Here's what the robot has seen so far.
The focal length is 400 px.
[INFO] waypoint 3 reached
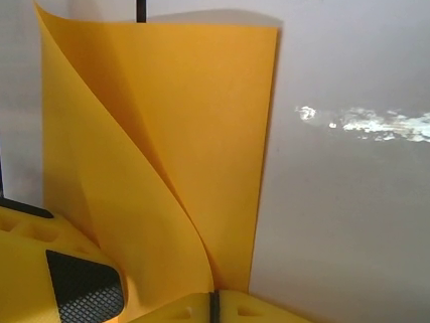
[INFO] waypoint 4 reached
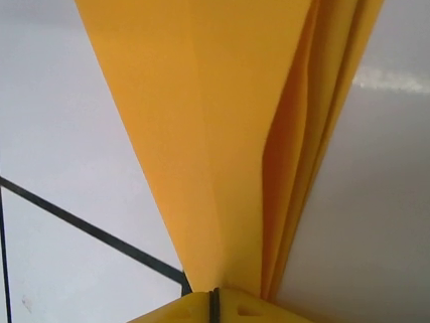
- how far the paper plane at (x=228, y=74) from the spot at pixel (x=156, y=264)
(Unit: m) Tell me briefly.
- Just about 0.056 meters.
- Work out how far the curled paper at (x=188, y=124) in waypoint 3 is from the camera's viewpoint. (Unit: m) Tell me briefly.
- Depth: 0.094 meters.
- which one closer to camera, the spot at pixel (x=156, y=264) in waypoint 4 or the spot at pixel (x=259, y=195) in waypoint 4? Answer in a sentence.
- That would be the spot at pixel (x=259, y=195) in waypoint 4.
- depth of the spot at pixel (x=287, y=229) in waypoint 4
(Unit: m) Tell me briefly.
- Around 0.080 meters.
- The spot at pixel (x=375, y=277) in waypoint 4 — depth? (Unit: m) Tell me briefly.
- Approximately 0.072 meters.
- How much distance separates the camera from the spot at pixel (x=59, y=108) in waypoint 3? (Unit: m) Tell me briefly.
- Around 0.130 meters.
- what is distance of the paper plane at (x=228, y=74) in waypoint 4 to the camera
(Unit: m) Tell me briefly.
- Close to 0.080 meters.
